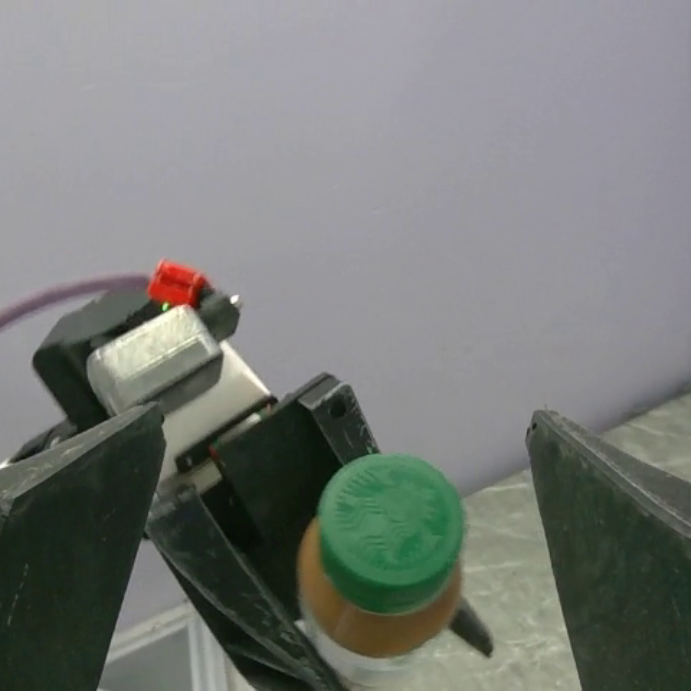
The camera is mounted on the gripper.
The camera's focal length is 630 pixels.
Input: Estimate the camera's range to the amber-brown plastic bottle located at (379, 562).
Output: Around 6.3 in.
Input: Width of the green cap located at (392, 518) please.
Output: 1.5 in, roughly.
Input: How distant is the green cap located at (392, 518) from the amber-brown plastic bottle located at (379, 562)?
Output: Estimated: 0.5 in.
